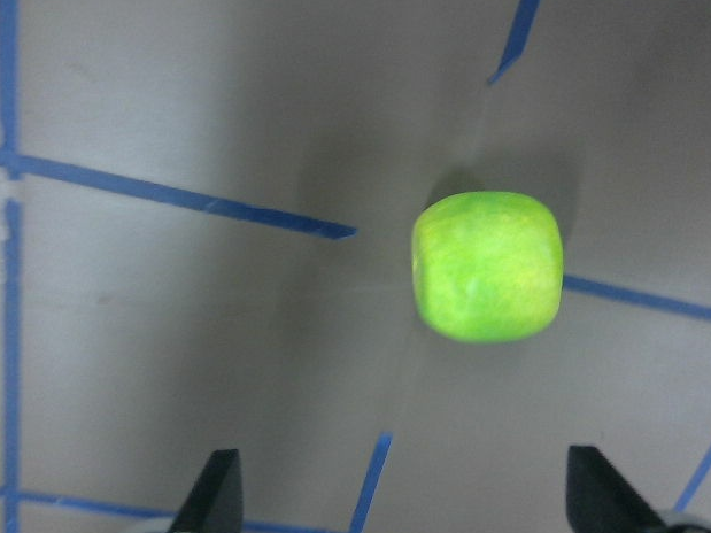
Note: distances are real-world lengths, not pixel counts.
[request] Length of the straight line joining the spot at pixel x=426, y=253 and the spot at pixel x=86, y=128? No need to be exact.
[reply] roughly 20 centimetres
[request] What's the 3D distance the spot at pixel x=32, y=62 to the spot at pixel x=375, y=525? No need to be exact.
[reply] roughly 39 centimetres
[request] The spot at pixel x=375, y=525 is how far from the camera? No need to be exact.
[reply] roughly 42 centimetres
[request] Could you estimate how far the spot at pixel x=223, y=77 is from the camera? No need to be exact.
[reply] roughly 29 centimetres
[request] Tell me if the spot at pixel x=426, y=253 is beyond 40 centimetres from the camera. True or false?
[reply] false
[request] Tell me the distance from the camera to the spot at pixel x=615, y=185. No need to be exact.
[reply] roughly 32 centimetres
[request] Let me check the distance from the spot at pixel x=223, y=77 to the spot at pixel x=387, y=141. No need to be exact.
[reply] roughly 10 centimetres
